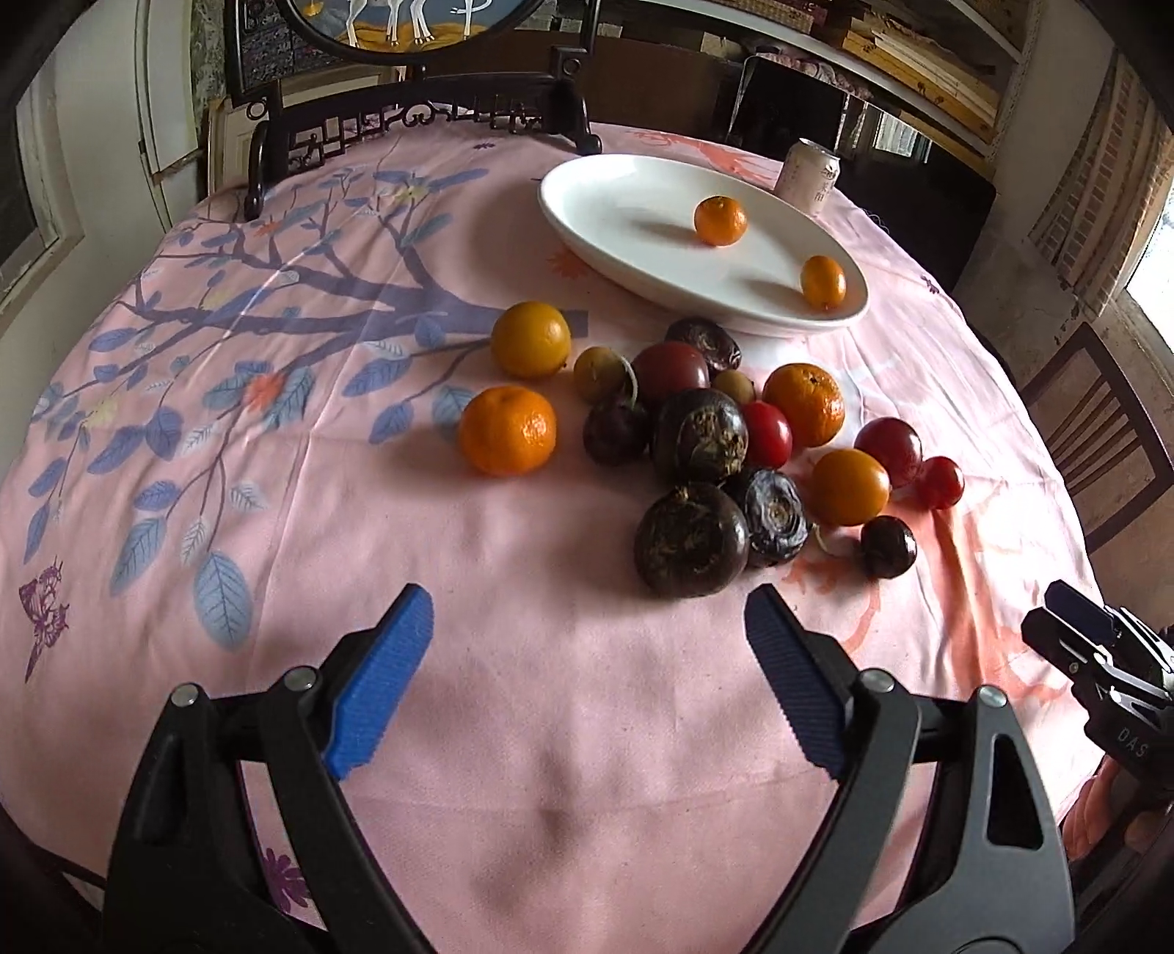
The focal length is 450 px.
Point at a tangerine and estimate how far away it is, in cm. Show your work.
Pixel: (507, 428)
Endpoints: (457, 430), (556, 430)
Size in the image = 556 - 457 = 99 px
Real size ≈ 3.8 cm
Depth = focal length · real size / size in the image = 450 · 3.8 / 99 = 17.3 cm
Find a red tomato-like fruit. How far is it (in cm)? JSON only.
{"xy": [890, 442], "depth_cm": 18.8}
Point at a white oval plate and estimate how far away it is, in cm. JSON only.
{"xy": [621, 213], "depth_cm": 32.0}
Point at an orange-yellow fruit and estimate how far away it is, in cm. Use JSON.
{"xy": [719, 220], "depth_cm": 29.7}
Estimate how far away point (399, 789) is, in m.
0.106
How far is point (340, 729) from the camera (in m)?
0.061
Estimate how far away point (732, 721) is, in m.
0.135
